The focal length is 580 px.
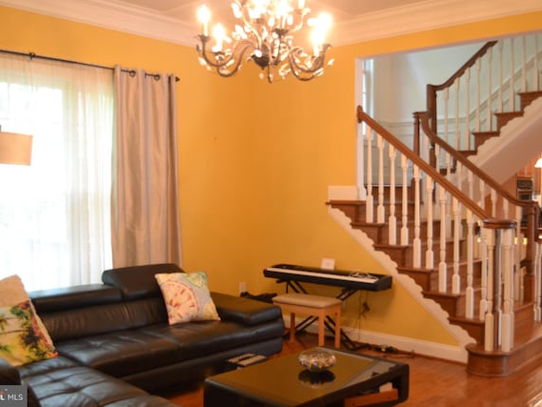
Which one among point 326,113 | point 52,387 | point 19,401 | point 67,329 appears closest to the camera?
point 19,401

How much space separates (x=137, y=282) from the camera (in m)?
4.38

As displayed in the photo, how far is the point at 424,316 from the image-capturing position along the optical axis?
15.8ft

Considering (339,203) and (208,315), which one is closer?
(208,315)

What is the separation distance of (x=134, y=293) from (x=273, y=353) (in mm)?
1152

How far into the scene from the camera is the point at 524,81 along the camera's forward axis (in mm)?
5698

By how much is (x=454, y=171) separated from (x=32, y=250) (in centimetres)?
407

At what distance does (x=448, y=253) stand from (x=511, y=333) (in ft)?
3.94

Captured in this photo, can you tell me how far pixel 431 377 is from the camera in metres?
4.24

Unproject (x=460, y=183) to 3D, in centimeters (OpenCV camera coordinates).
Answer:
(191, -20, 586)

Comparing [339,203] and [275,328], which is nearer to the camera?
[275,328]

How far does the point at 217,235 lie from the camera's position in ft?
18.6

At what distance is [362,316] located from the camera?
5230mm

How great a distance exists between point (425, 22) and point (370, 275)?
7.07 ft

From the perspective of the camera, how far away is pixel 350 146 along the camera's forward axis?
5280mm

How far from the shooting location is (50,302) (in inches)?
151

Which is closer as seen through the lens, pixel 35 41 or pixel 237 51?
pixel 35 41

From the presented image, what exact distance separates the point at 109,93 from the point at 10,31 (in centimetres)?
86

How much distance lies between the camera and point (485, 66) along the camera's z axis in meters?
6.48

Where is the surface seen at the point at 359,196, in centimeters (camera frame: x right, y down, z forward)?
(80, -6, 524)

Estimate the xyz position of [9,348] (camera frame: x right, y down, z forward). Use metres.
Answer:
(-1.49, 0.82, 3.29)

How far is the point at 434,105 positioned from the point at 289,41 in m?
3.64

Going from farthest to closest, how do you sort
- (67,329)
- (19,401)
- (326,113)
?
(326,113)
(67,329)
(19,401)
